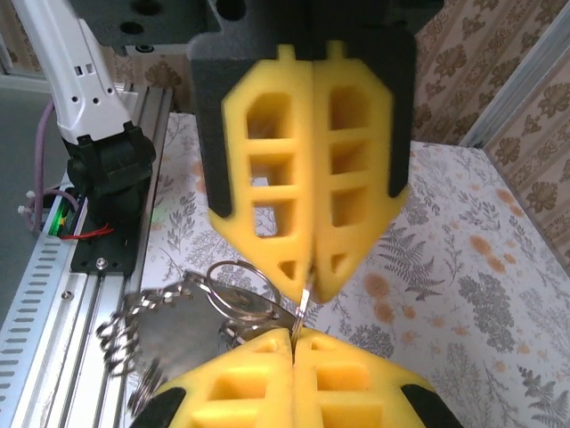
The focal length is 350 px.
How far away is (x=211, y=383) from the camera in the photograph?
6.6 centimetres

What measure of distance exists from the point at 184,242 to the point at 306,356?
431mm

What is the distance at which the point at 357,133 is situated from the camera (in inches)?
3.24

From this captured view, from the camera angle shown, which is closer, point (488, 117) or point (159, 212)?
point (159, 212)

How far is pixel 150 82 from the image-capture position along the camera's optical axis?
67.5cm

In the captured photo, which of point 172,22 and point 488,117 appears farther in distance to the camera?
point 488,117

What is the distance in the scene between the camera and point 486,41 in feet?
2.249

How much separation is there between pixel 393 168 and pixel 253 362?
56 mm

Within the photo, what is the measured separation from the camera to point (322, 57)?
75mm

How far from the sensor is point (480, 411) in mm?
423

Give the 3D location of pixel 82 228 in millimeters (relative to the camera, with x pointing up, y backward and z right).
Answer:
(-19, -449, -267)

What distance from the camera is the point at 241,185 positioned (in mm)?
79

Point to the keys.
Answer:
(147, 334)

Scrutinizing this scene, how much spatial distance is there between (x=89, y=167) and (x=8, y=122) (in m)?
0.311

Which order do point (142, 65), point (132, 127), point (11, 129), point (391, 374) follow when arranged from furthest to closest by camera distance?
1. point (142, 65)
2. point (11, 129)
3. point (132, 127)
4. point (391, 374)

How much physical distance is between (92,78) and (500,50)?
754 millimetres

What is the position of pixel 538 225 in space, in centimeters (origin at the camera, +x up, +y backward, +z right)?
(-2.3, -70.0, 51.1)

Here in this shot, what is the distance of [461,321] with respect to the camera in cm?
50.0
